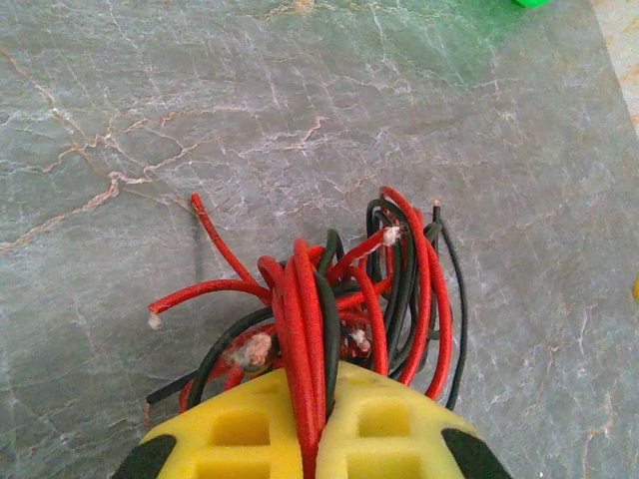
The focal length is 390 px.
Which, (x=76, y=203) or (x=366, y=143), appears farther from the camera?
(x=366, y=143)

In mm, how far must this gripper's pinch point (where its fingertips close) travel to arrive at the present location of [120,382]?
72

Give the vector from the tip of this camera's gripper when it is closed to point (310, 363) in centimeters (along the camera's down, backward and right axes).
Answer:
(-1.3, 2.6, -0.2)

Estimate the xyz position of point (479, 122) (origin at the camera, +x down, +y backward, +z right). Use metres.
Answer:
(-0.091, -0.301, 0.127)

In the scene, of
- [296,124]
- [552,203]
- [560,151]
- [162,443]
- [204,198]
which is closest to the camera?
[162,443]

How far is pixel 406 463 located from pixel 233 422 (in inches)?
1.21

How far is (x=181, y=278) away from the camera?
145 mm

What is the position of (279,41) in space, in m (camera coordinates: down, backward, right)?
(-0.104, -0.204, -0.019)

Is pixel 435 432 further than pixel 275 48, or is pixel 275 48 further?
pixel 275 48

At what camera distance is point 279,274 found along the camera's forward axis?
85 mm

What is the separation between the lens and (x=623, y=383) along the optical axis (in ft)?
1.059

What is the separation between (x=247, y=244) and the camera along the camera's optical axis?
0.163 metres

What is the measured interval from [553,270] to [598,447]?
0.127 metres

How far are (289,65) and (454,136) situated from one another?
0.134 metres

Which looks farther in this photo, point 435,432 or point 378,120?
point 378,120

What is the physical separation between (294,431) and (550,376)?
26.7cm

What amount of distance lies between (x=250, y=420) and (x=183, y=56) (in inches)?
6.14

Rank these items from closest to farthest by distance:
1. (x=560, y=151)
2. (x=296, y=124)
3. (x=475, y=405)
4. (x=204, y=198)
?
(x=204, y=198) → (x=296, y=124) → (x=475, y=405) → (x=560, y=151)

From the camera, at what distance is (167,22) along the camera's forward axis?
16.9 centimetres

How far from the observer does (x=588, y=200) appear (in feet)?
1.255

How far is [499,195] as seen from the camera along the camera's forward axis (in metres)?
0.289

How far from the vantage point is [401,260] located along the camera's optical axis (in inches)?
4.99

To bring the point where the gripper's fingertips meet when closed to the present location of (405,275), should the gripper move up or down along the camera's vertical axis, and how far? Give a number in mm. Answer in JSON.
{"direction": "up", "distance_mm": 24}

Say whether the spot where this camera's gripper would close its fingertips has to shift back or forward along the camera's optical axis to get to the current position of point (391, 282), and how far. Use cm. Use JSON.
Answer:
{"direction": "forward", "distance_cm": 3.2}

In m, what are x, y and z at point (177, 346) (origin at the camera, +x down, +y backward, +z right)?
(0.037, -0.138, -0.048)

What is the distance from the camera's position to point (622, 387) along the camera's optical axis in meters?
0.319
